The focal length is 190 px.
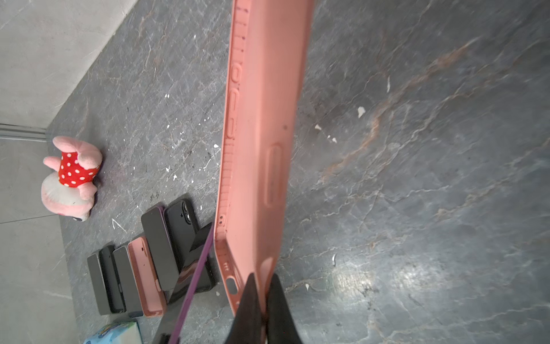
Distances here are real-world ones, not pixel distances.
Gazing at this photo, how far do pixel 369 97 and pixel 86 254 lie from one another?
0.770 m

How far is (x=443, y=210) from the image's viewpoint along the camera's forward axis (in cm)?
18.3

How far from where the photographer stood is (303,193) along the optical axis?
0.807ft

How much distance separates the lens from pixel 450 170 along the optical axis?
18.0 centimetres

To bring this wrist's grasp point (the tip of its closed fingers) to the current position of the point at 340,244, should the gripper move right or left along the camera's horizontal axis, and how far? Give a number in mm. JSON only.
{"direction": "right", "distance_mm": 89}

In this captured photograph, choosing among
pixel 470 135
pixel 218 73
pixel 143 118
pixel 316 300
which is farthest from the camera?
pixel 143 118

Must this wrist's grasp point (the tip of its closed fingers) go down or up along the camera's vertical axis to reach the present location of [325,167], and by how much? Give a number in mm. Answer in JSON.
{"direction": "up", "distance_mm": 56}

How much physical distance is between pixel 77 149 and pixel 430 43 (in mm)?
639

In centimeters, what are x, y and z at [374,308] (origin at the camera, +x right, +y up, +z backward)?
(12.2, -14.1, -21.3)

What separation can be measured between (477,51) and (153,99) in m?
0.458

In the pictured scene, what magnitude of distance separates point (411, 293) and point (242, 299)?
0.212m

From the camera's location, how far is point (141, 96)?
39.6cm

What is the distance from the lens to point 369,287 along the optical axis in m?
0.215

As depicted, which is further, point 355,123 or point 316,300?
point 316,300

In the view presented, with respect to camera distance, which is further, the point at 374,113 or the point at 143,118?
the point at 143,118

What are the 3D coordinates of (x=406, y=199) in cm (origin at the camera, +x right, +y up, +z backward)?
(14.4, -2.6, -19.6)

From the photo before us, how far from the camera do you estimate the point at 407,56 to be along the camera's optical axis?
0.631 feet

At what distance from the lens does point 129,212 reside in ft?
1.423

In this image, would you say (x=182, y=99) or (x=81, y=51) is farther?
(x=81, y=51)

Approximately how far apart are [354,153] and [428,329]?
17.9 cm

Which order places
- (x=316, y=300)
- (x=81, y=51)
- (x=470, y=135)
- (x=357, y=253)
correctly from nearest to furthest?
(x=470, y=135) < (x=357, y=253) < (x=316, y=300) < (x=81, y=51)

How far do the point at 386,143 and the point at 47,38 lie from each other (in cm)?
70.1

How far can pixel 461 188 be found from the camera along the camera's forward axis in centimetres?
17.7

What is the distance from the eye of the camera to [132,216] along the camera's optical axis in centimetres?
42.9

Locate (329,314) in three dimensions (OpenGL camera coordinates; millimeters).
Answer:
(80, -163, -236)

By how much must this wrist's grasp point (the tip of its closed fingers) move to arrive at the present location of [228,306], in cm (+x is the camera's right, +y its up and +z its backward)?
(-5.9, -15.1, -21.5)

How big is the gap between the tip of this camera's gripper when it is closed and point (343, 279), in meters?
0.175
